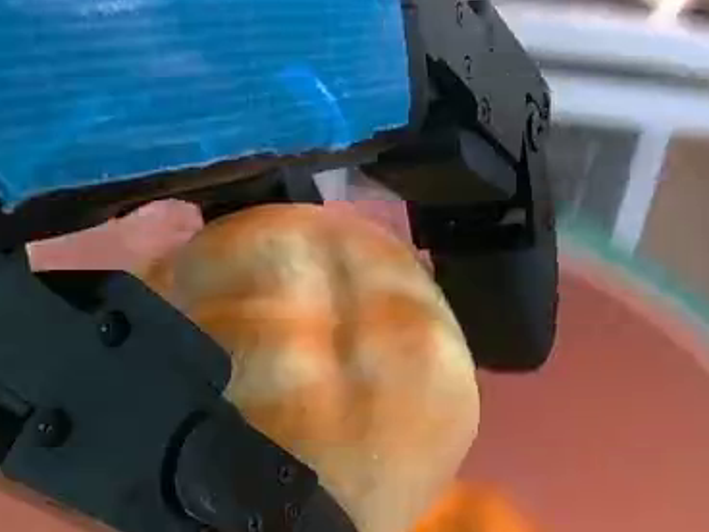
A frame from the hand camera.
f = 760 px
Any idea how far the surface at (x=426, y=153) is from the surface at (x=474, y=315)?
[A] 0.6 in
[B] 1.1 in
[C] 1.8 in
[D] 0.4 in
C
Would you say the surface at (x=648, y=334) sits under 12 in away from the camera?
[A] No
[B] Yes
B
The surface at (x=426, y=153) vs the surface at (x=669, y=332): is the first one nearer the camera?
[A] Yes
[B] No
A
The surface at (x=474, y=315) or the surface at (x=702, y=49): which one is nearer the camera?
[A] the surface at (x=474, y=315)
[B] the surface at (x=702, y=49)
A
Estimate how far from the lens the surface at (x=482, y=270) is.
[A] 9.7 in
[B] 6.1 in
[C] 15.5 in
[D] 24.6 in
B
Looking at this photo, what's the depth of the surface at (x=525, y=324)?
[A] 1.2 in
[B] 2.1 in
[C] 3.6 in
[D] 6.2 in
D
